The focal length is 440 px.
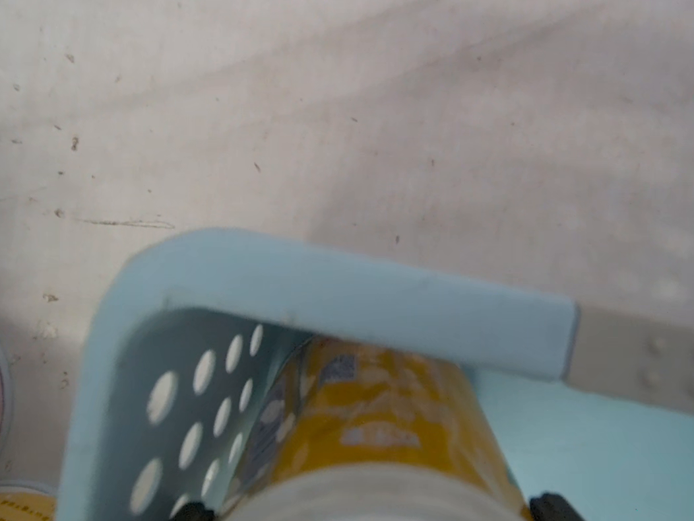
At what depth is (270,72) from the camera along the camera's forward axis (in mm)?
143

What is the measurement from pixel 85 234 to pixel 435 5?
0.132 meters

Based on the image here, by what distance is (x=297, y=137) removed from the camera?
14.3 centimetres

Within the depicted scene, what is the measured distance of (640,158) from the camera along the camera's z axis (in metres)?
0.135

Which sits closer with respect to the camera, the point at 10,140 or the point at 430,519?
the point at 430,519

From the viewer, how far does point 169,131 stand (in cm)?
14.6

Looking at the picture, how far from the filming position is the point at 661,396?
59 millimetres

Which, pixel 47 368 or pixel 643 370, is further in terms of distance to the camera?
pixel 47 368

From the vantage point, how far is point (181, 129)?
14.6 cm

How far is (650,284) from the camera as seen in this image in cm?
13.6

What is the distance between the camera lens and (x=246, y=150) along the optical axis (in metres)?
0.145

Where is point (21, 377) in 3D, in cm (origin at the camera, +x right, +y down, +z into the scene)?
(-11.0, 3.7, 15.5)

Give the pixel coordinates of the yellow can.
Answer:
(380, 430)

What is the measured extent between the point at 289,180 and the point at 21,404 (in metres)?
0.116

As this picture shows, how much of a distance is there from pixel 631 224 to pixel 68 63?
0.186 m

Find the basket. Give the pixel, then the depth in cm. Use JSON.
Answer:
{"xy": [324, 288], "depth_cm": 6.2}

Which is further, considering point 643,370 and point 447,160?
point 447,160

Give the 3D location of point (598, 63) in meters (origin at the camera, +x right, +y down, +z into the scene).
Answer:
(0.078, -0.057, 0.136)
